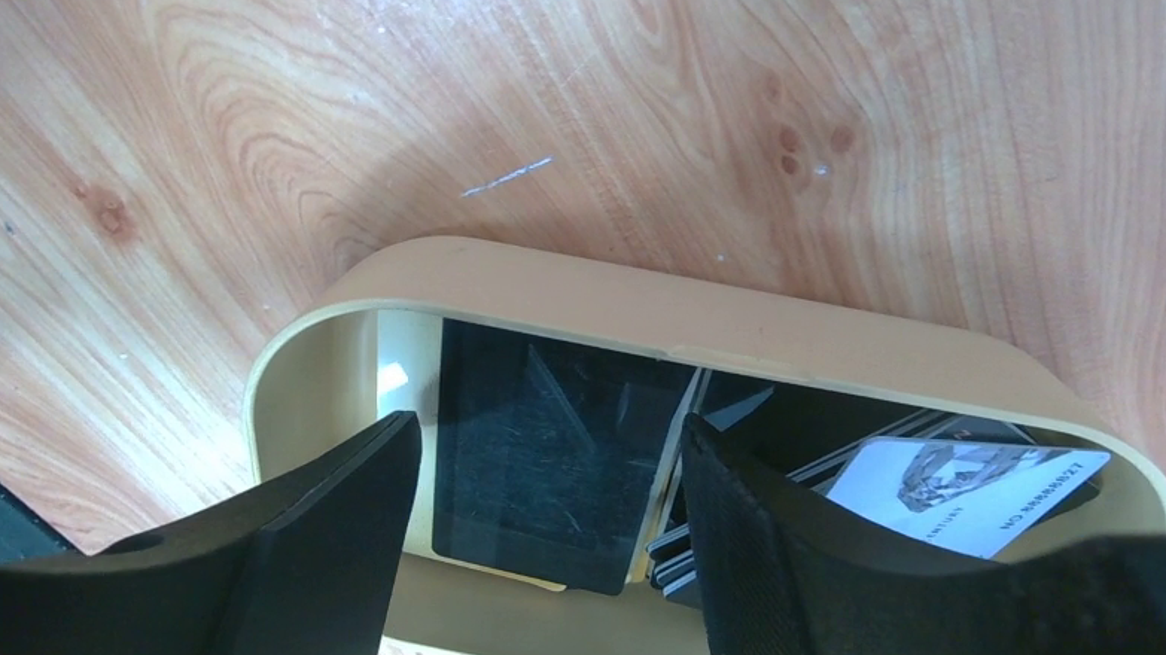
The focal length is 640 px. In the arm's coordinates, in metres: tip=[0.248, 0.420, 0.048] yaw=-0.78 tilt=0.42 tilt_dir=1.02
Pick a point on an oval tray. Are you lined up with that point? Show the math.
Oval tray: pixel (660, 305)
Going straight down, the gripper lands at: (543, 424)
Gap right in the image ≈ 0.024 m
Gap up in the image ≈ 0.035 m
Image right, in the arm's axes = (cos(yaw), sin(yaw)) = (cos(-0.78), sin(-0.78)) = (0.711, -0.703)
Image up, in the arm's axes = (-sin(yaw), cos(yaw)) = (0.703, 0.711)
Move = gap right × image right + gap up × image up = 0.024 × (0.711, -0.703) + 0.035 × (0.703, 0.711) = (0.042, 0.008) m
Target = tip + move = (0.248, 0.420) + (0.042, 0.008) = (0.290, 0.428) m
Length of the move = √(0.042² + 0.008²) = 0.043 m
Lined up (within 0.02 m)? 0.043 ≥ 0.02, so no
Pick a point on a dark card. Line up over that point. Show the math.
Dark card: pixel (547, 480)
Going straight down, the gripper lands at: (543, 424)
Gap right in the image ≈ 0.001 m
Gap up in the image ≈ -0.015 m
Image right, in the arm's axes = (cos(yaw), sin(yaw)) = (cos(-0.78), sin(-0.78)) = (0.711, -0.703)
Image up, in the arm's axes = (-sin(yaw), cos(yaw)) = (0.703, 0.711)
Move = gap right × image right + gap up × image up = 0.001 × (0.711, -0.703) + (-0.015) × (0.703, 0.711) = (-0.010, -0.011) m
Target = tip + move = (0.248, 0.420) + (-0.010, -0.011) = (0.238, 0.409) m
Length of the move = √((-0.010)² + (-0.011)²) = 0.015 m
Lined up already (within 0.02 m)? 0.015 < 0.02, so yes
